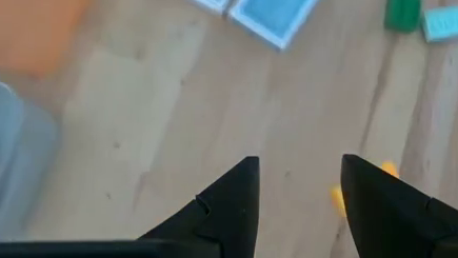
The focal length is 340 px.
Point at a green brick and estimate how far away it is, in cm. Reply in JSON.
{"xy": [403, 3], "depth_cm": 36.3}
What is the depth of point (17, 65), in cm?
31.0
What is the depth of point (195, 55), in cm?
33.8
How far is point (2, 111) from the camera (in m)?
0.29
